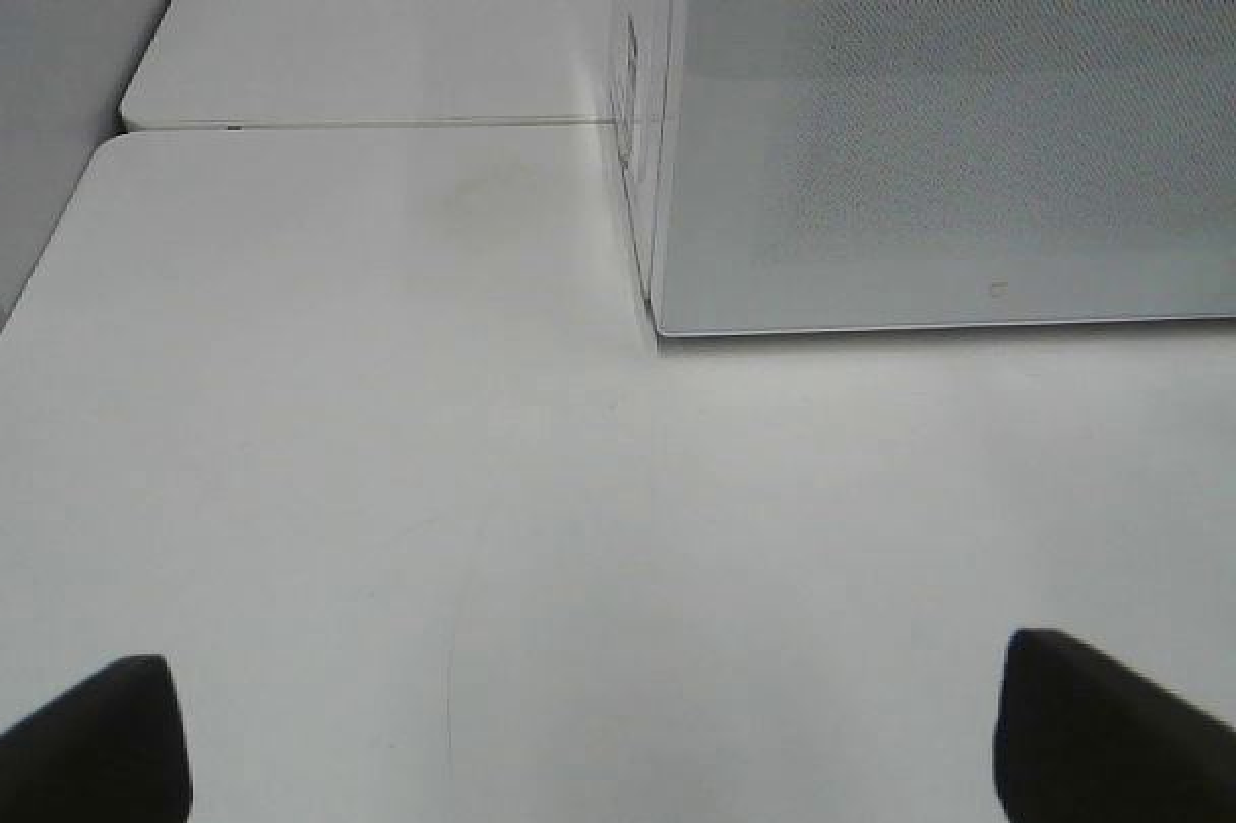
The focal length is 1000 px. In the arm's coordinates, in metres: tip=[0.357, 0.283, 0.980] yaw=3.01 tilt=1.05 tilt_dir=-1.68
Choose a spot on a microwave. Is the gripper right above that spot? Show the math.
Microwave: at (952, 165)
Spot straight below the gripper: below the picture
Gap right in the picture ≈ 0.174 m
Gap up in the picture ≈ 0.350 m
Picture right, in the arm's axes = (cos(yaw), sin(yaw)) = (cos(3.01), sin(3.01)) = (-0.991, 0.131)
Picture up, in the arm's axes = (-sin(yaw), cos(yaw)) = (-0.131, -0.991)
Move = gap right * picture right + gap up * picture up = 0.174 * (-0.991, 0.131) + 0.350 * (-0.131, -0.991) = (-0.218, -0.324) m
Goal = tip + move = (0.357, 0.283) + (-0.218, -0.324) = (0.139, -0.041) m
Distance to move = sqrt((-0.218)^2 + (-0.324)^2) = 0.391 m
Lined up (within 0.02 m)? 0.391 >= 0.02, so no
